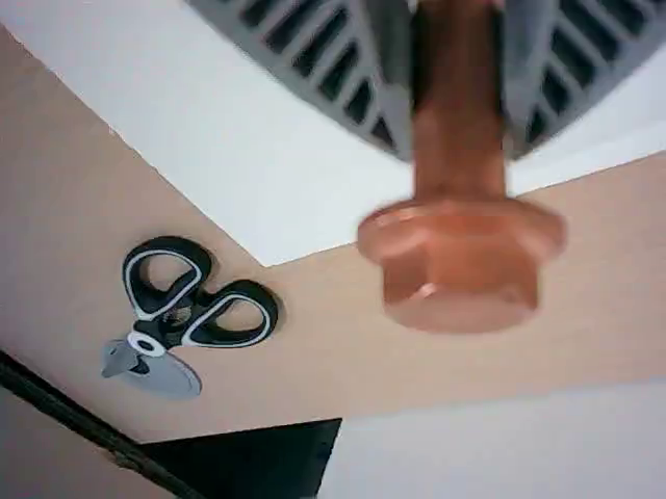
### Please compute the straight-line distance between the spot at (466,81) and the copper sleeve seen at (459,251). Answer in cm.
about 3.4 cm

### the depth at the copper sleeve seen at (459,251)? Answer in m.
about 0.083 m

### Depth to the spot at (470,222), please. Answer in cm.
about 8.3 cm

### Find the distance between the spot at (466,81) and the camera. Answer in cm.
about 9.2 cm

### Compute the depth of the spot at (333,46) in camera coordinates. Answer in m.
about 0.080 m

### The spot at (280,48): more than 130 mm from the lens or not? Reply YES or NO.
NO

